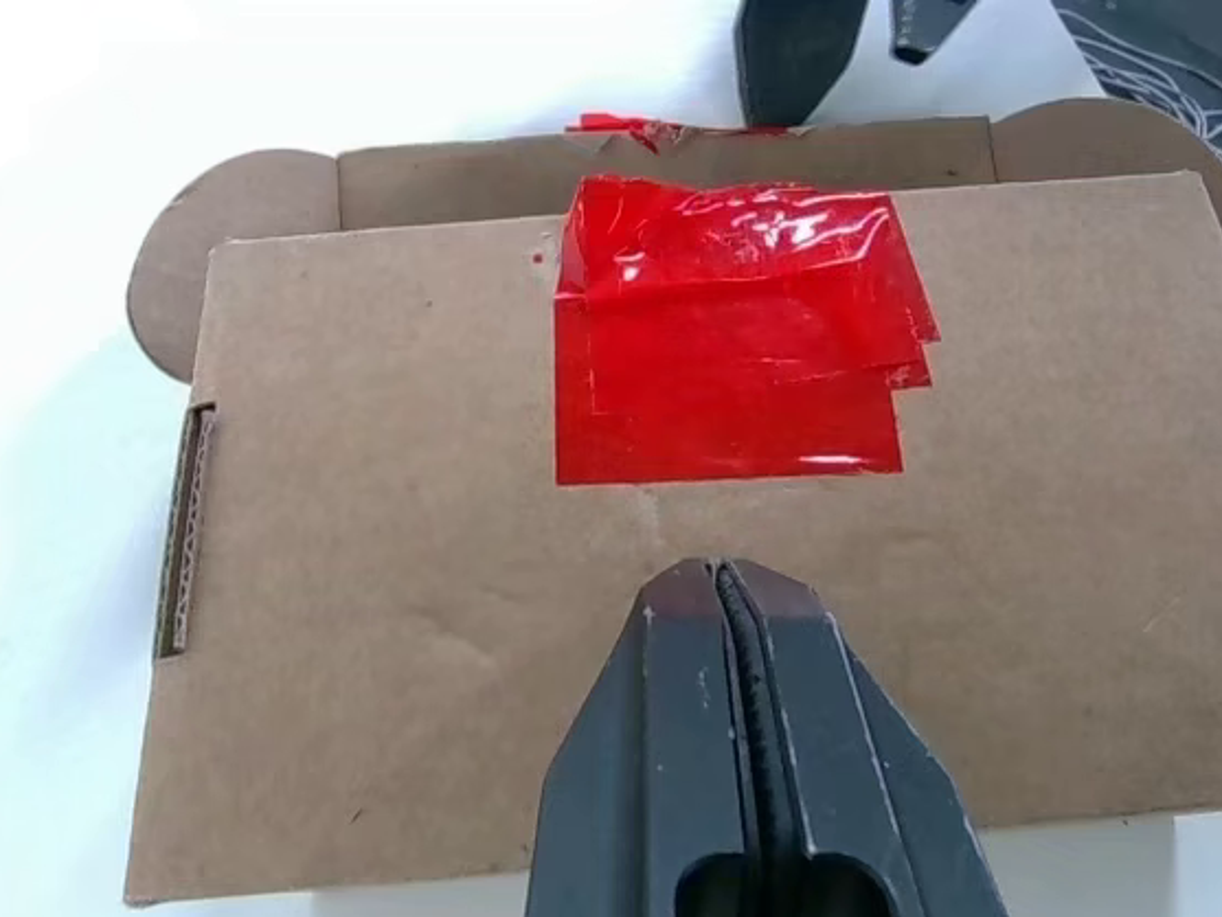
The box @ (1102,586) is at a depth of 4.1 inches.
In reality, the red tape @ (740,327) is 2.1 inches wide.
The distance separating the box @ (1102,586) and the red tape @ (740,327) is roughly 2.3 inches.
